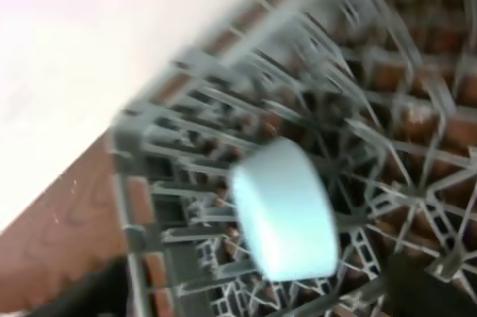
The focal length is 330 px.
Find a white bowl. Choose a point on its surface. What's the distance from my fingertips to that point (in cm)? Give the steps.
Where the fingertips would meet: at (258, 281), depth: about 9.5 cm
White bowl: at (285, 213), depth: about 22.3 cm
Ahead = object depth - fingertip depth = 22.3 - 9.5 = 12.8 cm
Right of the fingertips: about 1.8 cm
Down from the fingertips: about 0.1 cm
Straight-line distance = sqrt(ahead^2 + right^2 + down^2) = sqrt(12.8^2 + 1.8^2 + 0.1^2) = 12.9 cm
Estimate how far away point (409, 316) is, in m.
0.082
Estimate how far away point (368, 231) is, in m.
0.288
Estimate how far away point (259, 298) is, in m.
0.343
